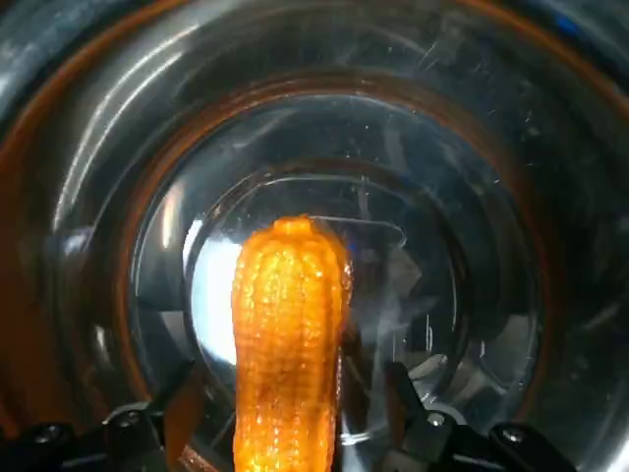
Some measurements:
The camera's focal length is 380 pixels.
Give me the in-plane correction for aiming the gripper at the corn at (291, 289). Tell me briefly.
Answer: Just 0.000m to the left and 0.038m up.
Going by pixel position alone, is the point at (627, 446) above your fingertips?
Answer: No.
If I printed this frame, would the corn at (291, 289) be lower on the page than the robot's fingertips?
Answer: No.
